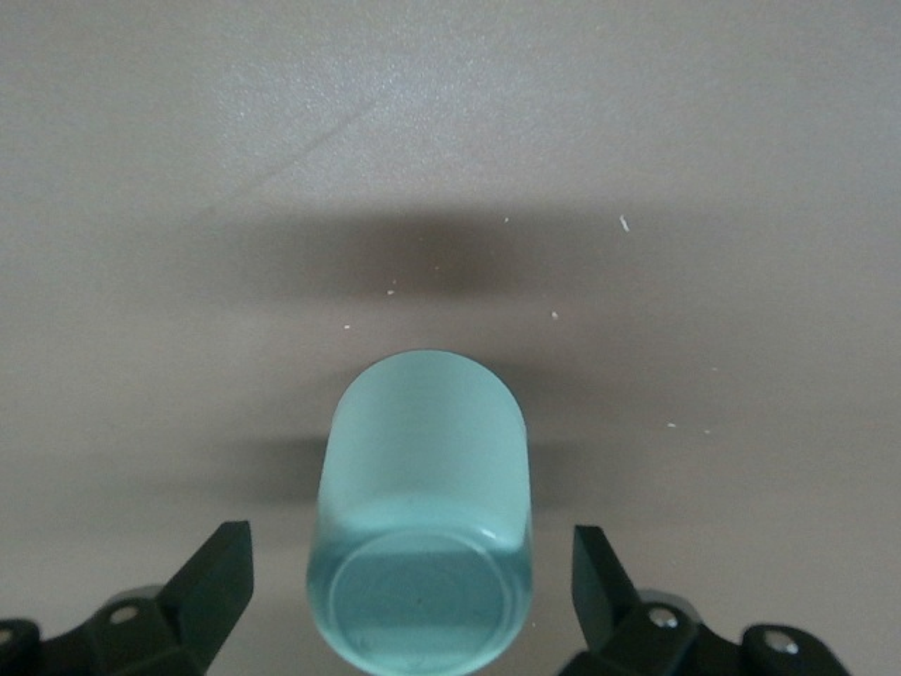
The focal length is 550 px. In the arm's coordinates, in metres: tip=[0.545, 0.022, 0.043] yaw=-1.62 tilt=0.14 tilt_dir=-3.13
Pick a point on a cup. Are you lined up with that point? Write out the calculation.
Cup: at (420, 566)
Going straight down, the gripper lands at: (418, 538)
Offset right in the picture ~ 0.003 m
Offset up in the picture ~ 0.018 m (measured in the arm's xy plane; from this camera angle, the point appears below the landing spot)
Picture right, in the arm's axes = (cos(yaw), sin(yaw)) = (cos(-1.62), sin(-1.62)) = (-0.049, -0.999)
Picture up, in the arm's axes = (-sin(yaw), cos(yaw)) = (0.999, -0.049)
Move = offset right * picture right + offset up * picture up = 0.003 * (-0.049, -0.999) + 0.018 * (0.999, -0.049) = (0.018, -0.004) m
Goal = tip + move = (0.545, 0.022) + (0.018, -0.004) = (0.563, 0.018) m
Distance to move = sqrt(0.018**2 + (-0.004)**2) = 0.018 m
Lined up (within 0.02 m)? 0.018 < 0.02, so yes
